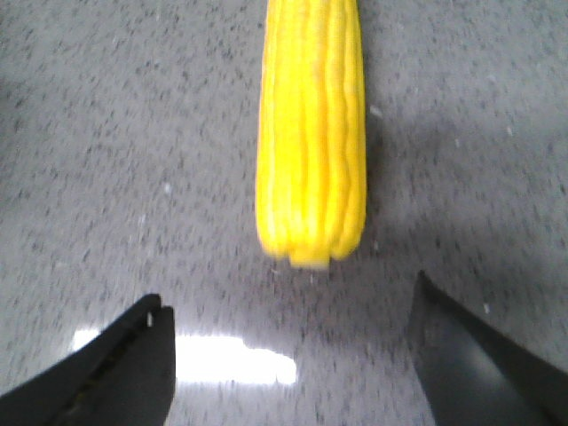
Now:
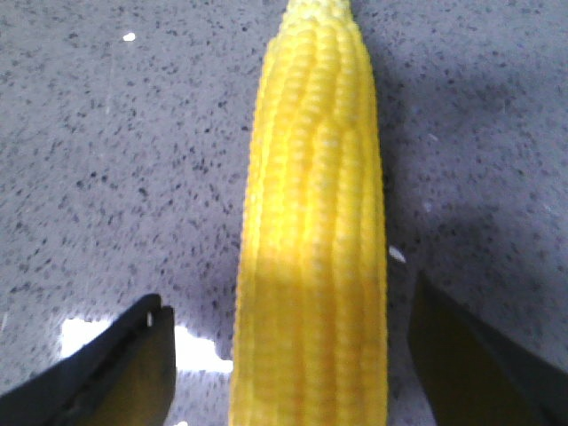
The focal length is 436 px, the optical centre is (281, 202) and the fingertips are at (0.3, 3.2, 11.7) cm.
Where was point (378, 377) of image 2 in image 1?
[359, 174]
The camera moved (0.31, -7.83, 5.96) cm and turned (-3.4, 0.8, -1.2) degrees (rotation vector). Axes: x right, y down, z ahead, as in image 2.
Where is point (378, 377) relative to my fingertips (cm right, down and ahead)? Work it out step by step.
Match in image 1: (359, 174)
Lens distortion: small
Without the rotation = (359, 174) rotated by (3.4, -0.8, 1.2) degrees = (354, 150)
Parallax in y = 150 - 377 = -227 px
Pixels from centre = 150 - 202 = -52 px
Depth = (focal length * move down - pixels from centre * move ahead) / parallax = (436 * (-7.83) - (-52) * 5.96) / (-227) = (-3413.88 - (-309.92)) / (-227) = -3103.96 / (-227) = 13.7 cm
Right of the camera = (x - centre x) * depth / focal length = (378 - 281) * 13.7 / 436 = 3.0 cm
Down from the camera = (y - centre y) * depth / focal length = (377 - 202) * 13.7 / 436 = 5.5 cm
Offset = (right, down, depth) - fingertips = (3.0, 5.5, 13.7) - (0.3, 3.2, 11.7) = (2.7, 2.3, 2.0) cm
Would closing now pinch that exact spot? no
